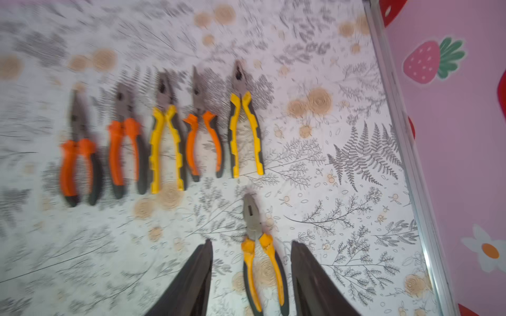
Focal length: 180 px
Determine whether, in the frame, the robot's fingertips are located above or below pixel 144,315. above
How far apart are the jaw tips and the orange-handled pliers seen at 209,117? 20.2 centimeters
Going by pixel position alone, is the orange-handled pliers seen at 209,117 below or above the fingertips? above
